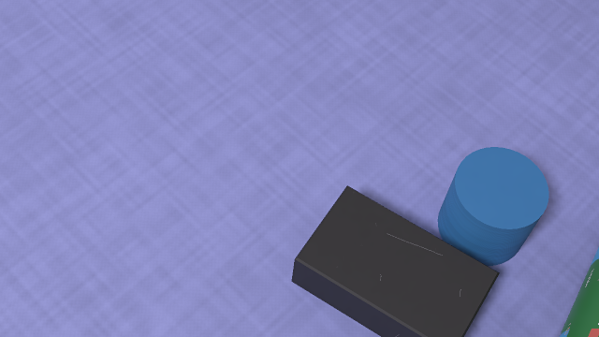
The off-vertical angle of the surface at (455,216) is 0 deg.
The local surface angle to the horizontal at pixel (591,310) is 60 deg.
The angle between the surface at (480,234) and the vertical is 0 deg.
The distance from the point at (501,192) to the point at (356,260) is 7.3 cm.
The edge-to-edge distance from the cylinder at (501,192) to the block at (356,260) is 1.0 cm.
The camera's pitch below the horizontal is 59 deg.
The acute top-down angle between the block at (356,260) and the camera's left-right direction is 32 deg.
